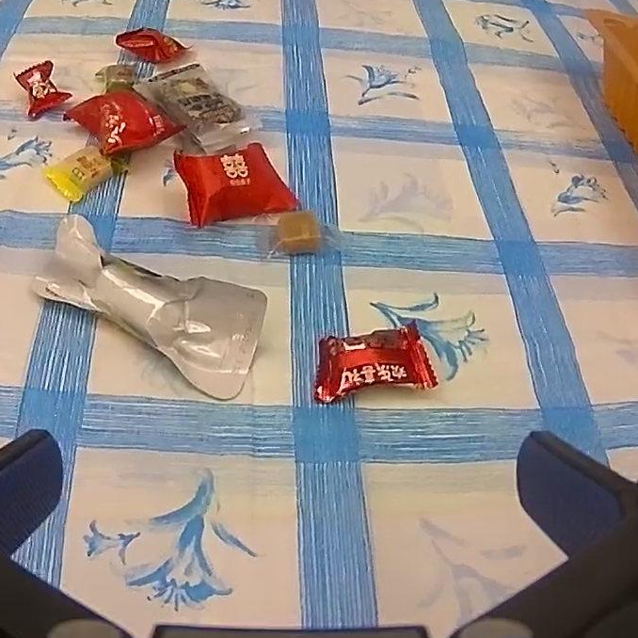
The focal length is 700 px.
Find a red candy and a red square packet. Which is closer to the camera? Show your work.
Red candy: at (374, 365), depth ≈ 30.8 cm
Red square packet: at (231, 184), depth ≈ 36.4 cm
Comparison: 30.8 < 36.4
Closer to the camera: red candy
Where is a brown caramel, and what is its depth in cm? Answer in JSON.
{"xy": [295, 233], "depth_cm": 36.2}
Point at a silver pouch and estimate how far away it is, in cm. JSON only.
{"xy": [159, 311], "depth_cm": 30.9}
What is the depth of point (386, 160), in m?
0.431
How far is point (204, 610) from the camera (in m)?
0.239
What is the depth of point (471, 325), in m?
0.346
